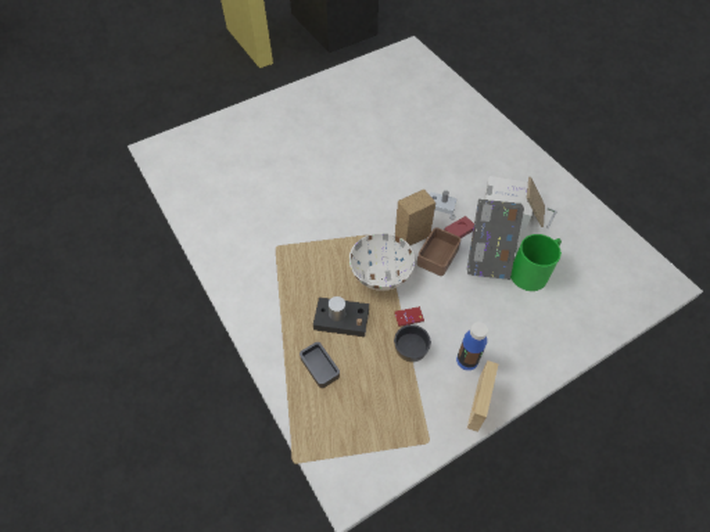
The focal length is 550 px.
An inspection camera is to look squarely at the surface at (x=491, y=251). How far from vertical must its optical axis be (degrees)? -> 57 deg
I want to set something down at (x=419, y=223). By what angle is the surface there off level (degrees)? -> 90 deg
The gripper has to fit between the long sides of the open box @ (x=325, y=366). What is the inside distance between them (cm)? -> 3.9 centimeters
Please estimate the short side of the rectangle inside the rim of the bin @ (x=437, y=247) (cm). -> 6.1 centimeters
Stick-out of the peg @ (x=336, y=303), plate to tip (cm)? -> 4.4 centimeters
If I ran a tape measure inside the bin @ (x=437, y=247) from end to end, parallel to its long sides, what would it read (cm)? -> 8.6 centimeters
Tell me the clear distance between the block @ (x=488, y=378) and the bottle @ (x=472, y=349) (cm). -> 2.1 centimeters
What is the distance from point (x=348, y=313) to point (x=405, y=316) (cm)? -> 12.1 centimeters
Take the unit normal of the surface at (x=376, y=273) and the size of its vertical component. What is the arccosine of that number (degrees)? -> 1 deg
